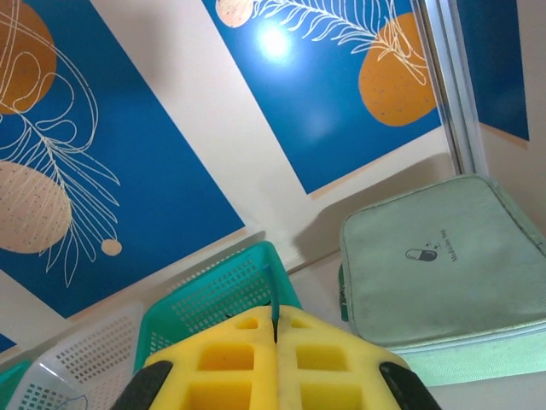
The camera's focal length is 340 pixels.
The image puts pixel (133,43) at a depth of 0.447 metres.
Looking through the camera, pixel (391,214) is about 0.501 metres away.
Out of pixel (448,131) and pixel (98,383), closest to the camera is pixel (448,131).
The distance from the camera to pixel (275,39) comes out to 0.465 metres.
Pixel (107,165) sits 0.524 metres from the camera.
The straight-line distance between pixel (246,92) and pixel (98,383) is 0.617 metres.
